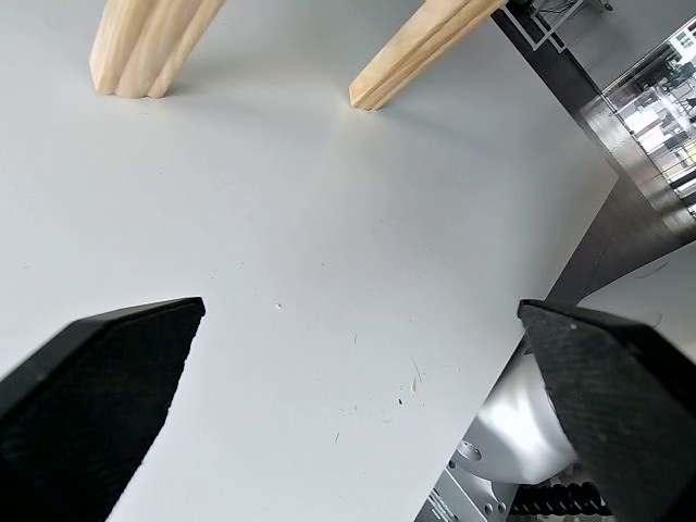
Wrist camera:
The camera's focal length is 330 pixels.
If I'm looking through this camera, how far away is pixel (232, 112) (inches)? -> Roughly 9.3 in from the viewpoint.
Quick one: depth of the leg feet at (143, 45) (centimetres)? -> About 17.5 cm.
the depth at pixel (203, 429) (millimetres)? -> The depth is 151 mm.
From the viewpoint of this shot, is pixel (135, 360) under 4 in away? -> yes
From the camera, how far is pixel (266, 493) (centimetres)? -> Somewhere near 15.3 cm.
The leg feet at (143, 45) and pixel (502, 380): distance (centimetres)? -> I'd say 32.7 cm.
